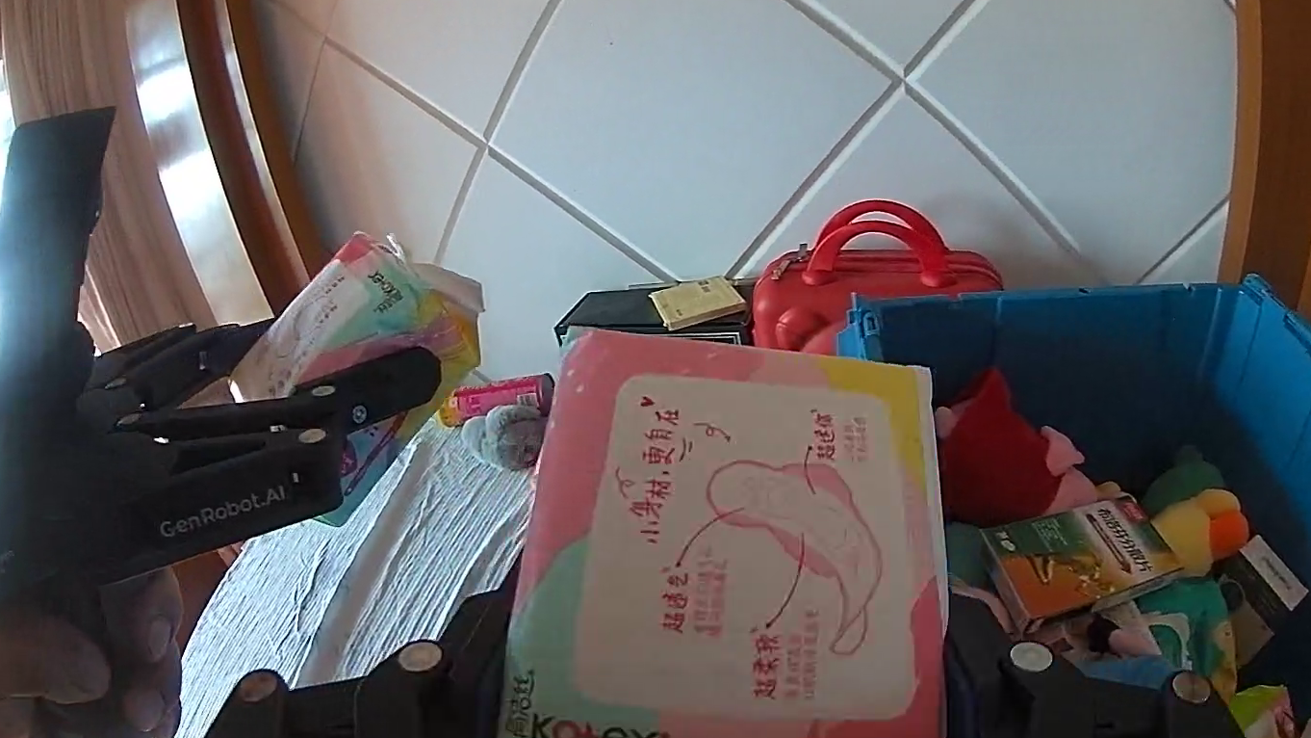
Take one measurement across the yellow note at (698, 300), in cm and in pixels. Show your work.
Physical span ~ 10.6 cm
Edge pixels: (657, 313), (737, 290)
Apparent span = sqrt((737 - 657)**2 + (313 - 290)**2) = 83 px
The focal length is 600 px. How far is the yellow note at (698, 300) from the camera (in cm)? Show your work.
Depth = focal length * physical span / apparent span = 600 * 10.6 / 83 = 76.6 cm
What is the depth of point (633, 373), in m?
0.10
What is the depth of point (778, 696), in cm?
7.6
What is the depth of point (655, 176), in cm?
77.0
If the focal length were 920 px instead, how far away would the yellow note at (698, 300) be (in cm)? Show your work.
Depth = focal length * physical span / apparent span = 920 * 10.6 / 83 = 117.5 cm
